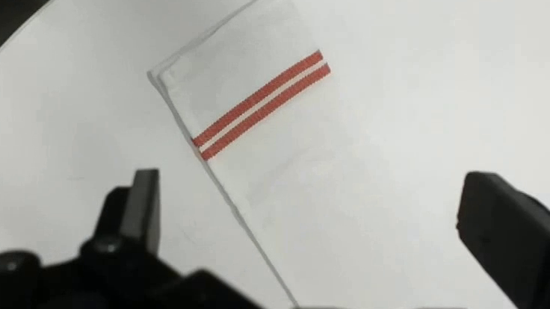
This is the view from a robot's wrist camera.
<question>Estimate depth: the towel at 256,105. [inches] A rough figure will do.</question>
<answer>20 in</answer>
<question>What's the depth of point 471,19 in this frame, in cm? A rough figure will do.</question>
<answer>59 cm</answer>
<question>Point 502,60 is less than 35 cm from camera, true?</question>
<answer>nope</answer>
